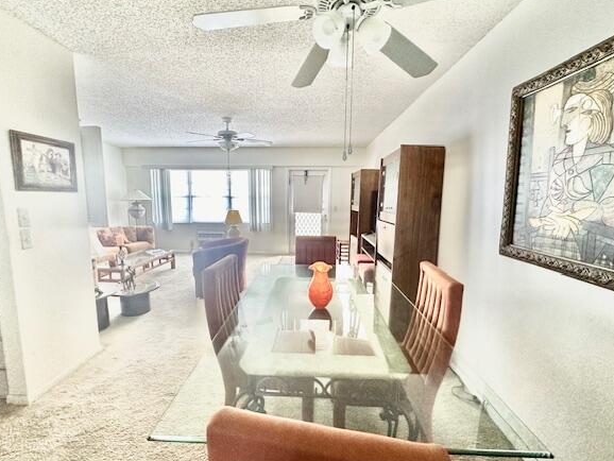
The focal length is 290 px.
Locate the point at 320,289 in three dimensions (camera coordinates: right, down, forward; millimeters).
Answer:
(80, 375, 1842)

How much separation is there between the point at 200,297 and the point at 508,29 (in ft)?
12.8

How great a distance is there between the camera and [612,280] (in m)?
1.06

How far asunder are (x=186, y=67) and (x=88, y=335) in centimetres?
234

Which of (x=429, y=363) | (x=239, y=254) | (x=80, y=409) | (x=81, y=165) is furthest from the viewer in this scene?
(x=239, y=254)

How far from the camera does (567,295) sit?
129 centimetres

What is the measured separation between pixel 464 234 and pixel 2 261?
3.01 metres

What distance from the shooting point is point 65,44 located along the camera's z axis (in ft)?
6.49

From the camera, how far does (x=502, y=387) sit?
1734 millimetres

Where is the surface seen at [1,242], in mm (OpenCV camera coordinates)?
(-1820, 73, 1664)

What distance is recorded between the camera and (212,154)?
6349 millimetres

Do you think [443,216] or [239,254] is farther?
[239,254]

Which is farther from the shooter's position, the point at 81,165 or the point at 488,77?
the point at 81,165

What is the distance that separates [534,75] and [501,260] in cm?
99

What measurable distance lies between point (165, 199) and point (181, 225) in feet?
2.26

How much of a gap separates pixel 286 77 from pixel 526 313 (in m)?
2.45

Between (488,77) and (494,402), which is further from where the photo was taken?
(488,77)

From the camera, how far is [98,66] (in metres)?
2.33

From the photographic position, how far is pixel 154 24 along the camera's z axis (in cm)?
176

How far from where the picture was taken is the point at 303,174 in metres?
6.47

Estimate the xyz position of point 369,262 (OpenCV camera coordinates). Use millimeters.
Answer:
(799, 422, 3793)

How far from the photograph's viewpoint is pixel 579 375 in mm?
1233

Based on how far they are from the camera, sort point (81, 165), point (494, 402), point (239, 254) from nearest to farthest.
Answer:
point (494, 402) < point (81, 165) < point (239, 254)
